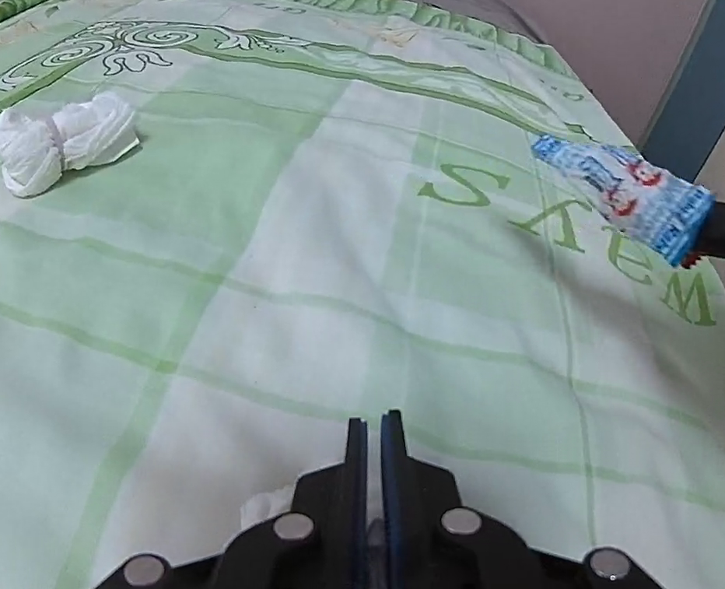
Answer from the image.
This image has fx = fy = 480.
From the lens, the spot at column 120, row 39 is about 37.2 centimeters away.
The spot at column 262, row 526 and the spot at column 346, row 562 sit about 1.6 centimeters from each other.
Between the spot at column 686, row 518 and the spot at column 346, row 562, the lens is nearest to the spot at column 346, row 562.
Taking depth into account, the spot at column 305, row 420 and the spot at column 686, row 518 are 15.1 centimeters apart.
